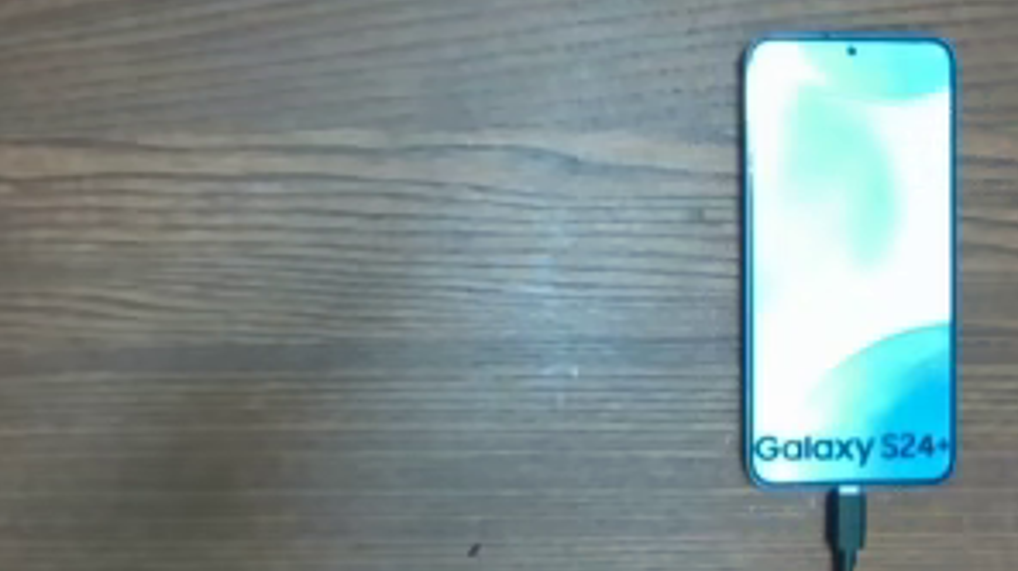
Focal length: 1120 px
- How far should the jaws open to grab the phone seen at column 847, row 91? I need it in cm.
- 7.5 cm
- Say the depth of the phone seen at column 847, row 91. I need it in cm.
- 39.1 cm
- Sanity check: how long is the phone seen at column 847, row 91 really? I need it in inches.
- 6.2 in
